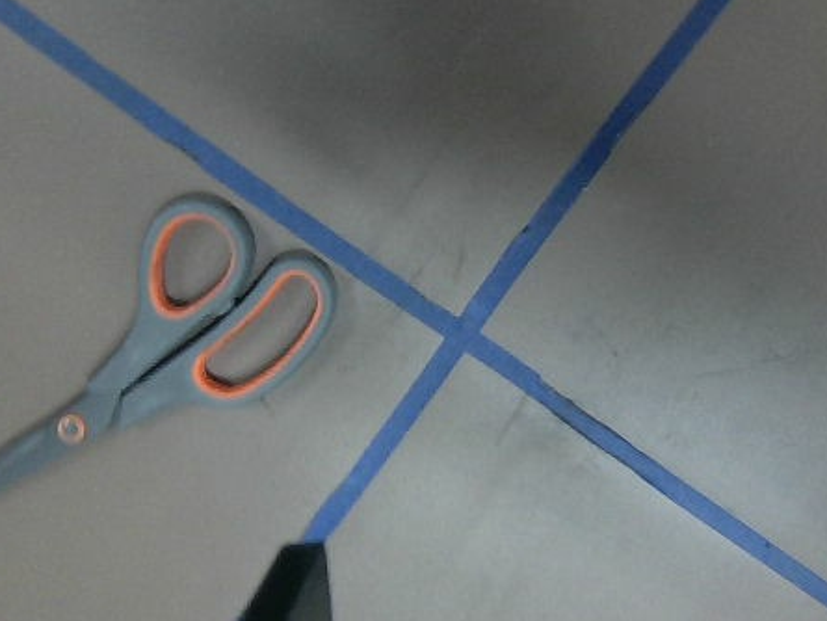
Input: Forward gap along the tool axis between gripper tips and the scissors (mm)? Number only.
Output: 176
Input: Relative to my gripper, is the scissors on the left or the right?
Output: left
